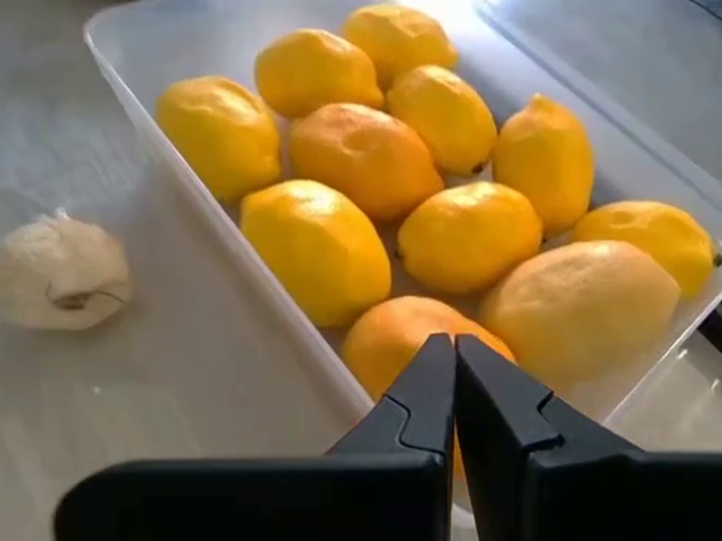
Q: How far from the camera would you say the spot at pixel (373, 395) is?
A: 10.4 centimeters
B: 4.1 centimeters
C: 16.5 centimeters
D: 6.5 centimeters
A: C
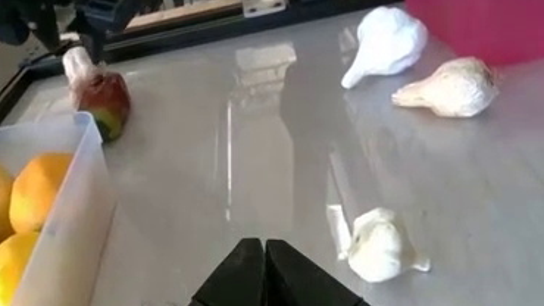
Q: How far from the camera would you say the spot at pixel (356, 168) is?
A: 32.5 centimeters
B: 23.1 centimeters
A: A
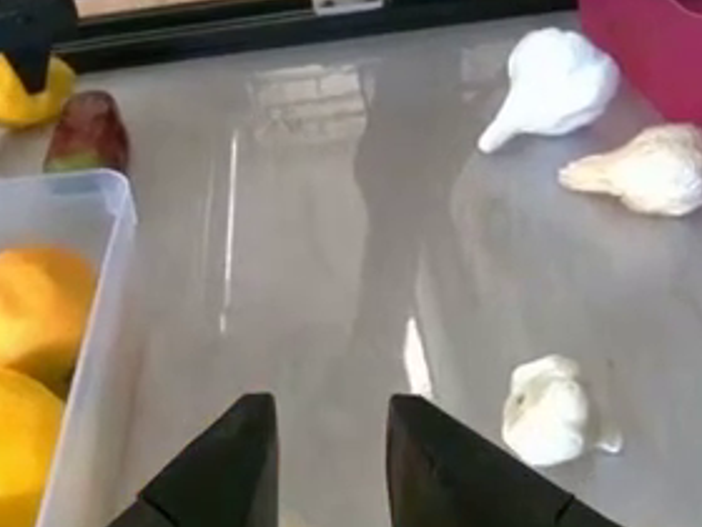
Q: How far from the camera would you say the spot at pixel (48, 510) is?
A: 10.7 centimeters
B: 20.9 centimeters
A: B
